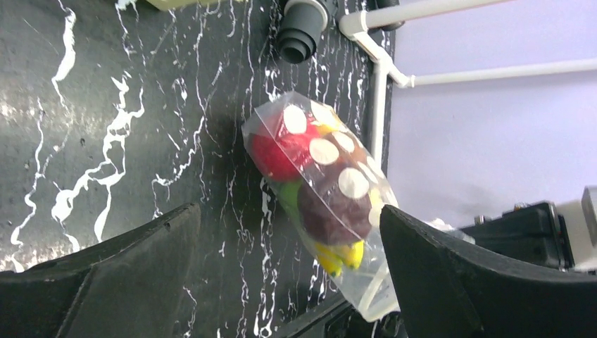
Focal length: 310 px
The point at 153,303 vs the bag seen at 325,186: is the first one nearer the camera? Yes.
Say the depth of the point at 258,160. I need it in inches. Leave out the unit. 12.1
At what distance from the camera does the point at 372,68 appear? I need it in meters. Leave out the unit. 0.690
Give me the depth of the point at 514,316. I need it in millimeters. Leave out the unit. 59
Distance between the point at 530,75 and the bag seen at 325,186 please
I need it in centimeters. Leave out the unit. 73.3
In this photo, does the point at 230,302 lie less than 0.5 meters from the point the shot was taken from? Yes.
